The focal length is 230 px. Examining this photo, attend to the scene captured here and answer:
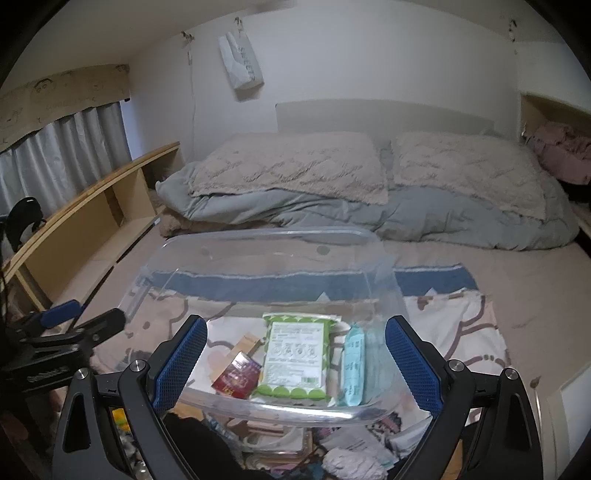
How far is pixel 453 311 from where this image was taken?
0.377 metres

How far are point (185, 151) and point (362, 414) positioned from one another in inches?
51.36

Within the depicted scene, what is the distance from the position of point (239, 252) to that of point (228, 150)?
0.572m

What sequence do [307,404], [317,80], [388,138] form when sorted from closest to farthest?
1. [307,404]
2. [317,80]
3. [388,138]

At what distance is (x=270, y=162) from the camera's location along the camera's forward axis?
0.705 m

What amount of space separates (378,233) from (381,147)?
0.487 m

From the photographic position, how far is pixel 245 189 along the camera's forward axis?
0.688m

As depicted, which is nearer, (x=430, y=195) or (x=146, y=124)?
(x=430, y=195)

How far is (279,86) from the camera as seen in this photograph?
2.686ft

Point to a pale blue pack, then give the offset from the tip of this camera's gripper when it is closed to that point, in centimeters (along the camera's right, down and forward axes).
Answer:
(353, 364), offset (7.5, 11.4, 15.1)

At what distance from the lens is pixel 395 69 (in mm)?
694

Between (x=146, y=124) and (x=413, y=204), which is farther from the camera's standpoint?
(x=146, y=124)

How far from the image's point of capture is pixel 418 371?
7.3cm

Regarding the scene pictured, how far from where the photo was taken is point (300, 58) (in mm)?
723

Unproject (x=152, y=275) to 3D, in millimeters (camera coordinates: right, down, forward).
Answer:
(-247, 36, 332)

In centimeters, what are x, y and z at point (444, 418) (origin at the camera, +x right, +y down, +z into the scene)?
(4.3, 4.9, 4.3)

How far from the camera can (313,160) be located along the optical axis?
2.176ft

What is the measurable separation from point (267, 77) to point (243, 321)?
3.256 feet
